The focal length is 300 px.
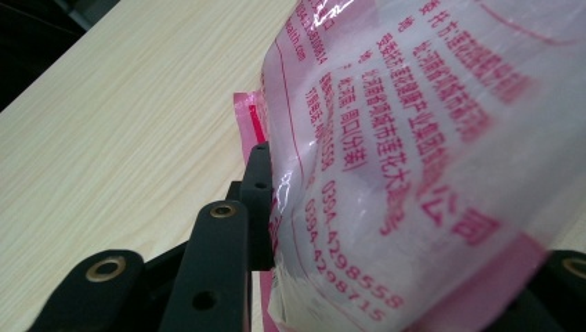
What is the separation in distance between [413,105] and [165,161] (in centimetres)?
19.0

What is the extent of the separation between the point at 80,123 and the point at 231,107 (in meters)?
0.178

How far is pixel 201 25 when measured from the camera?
285mm

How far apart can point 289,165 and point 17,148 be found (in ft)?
1.199

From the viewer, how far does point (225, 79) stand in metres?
0.231

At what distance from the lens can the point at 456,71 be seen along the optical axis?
61mm

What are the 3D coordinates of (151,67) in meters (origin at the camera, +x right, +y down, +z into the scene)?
(-0.135, -0.095, 0.285)

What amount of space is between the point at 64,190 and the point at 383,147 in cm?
27.8

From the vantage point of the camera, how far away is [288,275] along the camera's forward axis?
0.258ft

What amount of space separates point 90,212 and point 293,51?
20.1 cm

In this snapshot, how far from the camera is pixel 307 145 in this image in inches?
3.71

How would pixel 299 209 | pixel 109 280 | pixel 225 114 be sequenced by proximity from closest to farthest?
pixel 109 280, pixel 299 209, pixel 225 114

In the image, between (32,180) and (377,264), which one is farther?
(32,180)

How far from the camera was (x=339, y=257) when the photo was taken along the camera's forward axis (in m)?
0.062

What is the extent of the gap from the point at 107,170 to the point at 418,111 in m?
0.246

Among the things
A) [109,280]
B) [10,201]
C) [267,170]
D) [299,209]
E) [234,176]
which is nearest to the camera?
[109,280]

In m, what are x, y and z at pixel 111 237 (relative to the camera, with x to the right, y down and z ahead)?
(-0.122, 0.048, 0.200)

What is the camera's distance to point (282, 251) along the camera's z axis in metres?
0.081

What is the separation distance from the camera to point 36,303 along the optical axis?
0.649 ft

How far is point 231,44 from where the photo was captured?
25.0 centimetres

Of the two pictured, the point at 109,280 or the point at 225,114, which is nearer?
the point at 109,280

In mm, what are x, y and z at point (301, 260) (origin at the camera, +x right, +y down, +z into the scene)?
(2, 23, 72)

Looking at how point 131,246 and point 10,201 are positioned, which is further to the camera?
point 10,201
